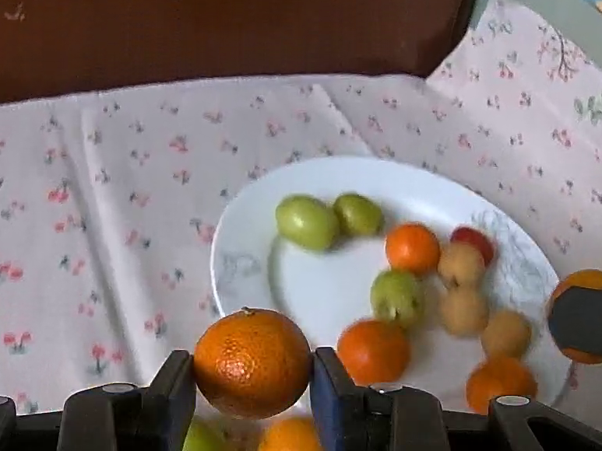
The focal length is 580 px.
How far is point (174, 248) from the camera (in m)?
0.309
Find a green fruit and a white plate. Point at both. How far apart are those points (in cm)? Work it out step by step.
Green fruit: at (305, 221), depth ≈ 30.5 cm
White plate: at (258, 270), depth ≈ 29.4 cm
Gap across the image ≈ 3.5 cm
Depth gap = 30.5 − 29.4 = 1.1 cm
Distance = √(gap across the image² + depth gap²) = √(3.5² + 1.1²) = 3.7 cm
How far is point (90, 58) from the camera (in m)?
0.391
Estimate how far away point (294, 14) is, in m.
0.424
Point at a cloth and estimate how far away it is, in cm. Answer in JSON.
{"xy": [24, 252], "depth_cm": 29.1}
